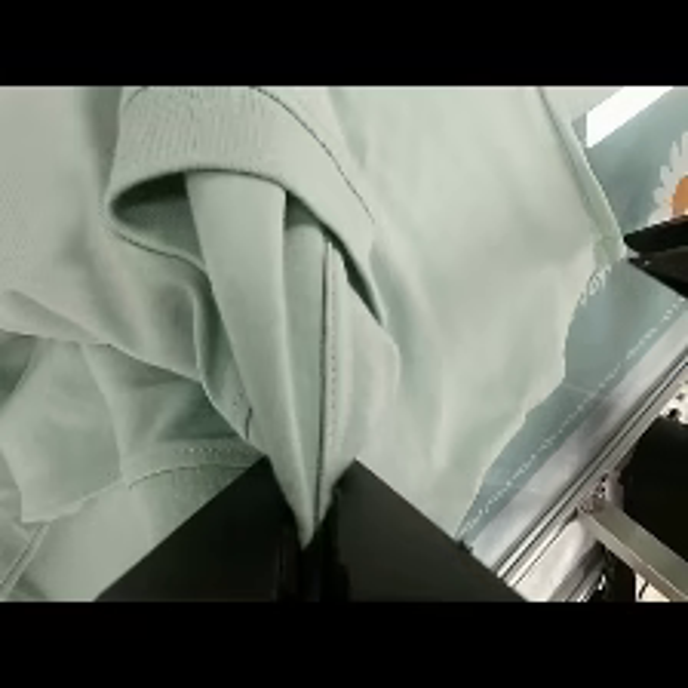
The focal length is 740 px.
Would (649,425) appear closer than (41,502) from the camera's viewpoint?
No

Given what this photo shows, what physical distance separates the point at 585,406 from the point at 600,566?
22.3 cm

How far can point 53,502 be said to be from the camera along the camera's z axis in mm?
288

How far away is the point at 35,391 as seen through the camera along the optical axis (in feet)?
0.896

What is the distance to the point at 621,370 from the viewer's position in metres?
0.649

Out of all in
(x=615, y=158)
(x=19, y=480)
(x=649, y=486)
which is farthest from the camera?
(x=649, y=486)

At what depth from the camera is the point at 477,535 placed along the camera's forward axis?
1.820ft

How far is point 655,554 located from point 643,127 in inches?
13.03

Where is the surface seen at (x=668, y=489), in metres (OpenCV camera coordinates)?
(0.302, 0.117, 0.641)

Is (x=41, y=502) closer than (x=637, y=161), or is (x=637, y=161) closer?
(x=41, y=502)

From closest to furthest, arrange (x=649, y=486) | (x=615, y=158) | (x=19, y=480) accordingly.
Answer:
(x=19, y=480), (x=615, y=158), (x=649, y=486)

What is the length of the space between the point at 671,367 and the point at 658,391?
3.7 cm

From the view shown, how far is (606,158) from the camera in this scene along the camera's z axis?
1.720ft

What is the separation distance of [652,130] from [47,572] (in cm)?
51.6

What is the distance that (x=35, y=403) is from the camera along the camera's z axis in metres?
0.275

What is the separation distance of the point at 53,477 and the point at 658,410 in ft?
1.939

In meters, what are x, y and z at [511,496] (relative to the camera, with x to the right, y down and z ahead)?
(0.149, 0.109, 0.574)

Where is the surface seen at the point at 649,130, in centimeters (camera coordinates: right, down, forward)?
(24.8, -17.0, 55.6)

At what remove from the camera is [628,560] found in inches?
23.51

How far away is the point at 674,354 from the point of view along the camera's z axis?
72.6 cm

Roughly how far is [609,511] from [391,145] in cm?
42.7

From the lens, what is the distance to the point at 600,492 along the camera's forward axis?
25.64 inches
